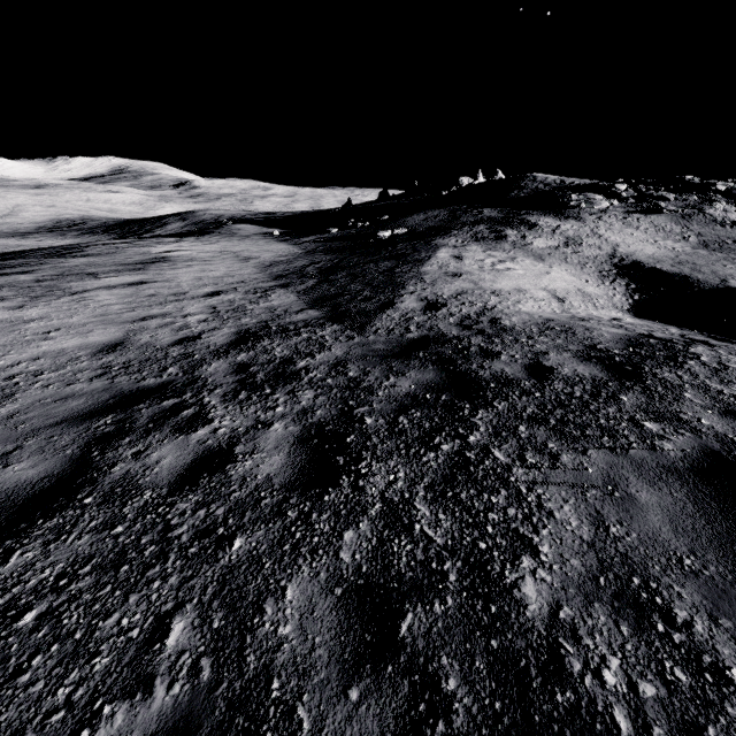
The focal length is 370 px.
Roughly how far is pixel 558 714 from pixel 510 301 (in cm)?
819

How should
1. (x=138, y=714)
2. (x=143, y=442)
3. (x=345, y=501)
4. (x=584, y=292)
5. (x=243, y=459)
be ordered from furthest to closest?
(x=584, y=292)
(x=143, y=442)
(x=243, y=459)
(x=345, y=501)
(x=138, y=714)

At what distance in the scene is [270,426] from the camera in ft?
12.6

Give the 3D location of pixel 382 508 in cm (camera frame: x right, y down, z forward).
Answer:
(10, 102, 266)

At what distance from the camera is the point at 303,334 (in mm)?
6863

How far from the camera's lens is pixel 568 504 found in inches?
103

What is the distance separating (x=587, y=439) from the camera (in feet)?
11.0

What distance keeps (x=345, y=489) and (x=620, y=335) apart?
5.79 metres

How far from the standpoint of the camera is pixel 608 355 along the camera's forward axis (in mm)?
5332

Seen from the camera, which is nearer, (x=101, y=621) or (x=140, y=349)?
(x=101, y=621)

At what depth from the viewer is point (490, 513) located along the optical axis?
257 centimetres

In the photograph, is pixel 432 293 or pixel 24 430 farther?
pixel 432 293

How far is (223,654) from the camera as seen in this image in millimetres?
1798

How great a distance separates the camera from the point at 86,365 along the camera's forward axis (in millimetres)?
5566

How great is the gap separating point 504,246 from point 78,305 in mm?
15625

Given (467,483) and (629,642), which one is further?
(467,483)

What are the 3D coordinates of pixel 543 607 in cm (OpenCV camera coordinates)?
(93, 126, 194)

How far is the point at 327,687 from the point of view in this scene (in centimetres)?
165

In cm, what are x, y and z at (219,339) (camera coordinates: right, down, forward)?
(-268, -51, 662)

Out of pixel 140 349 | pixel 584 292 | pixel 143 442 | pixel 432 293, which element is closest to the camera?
pixel 143 442

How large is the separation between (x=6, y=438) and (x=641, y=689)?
209 inches

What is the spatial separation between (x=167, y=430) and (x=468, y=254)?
13.0 meters

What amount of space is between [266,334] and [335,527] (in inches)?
197
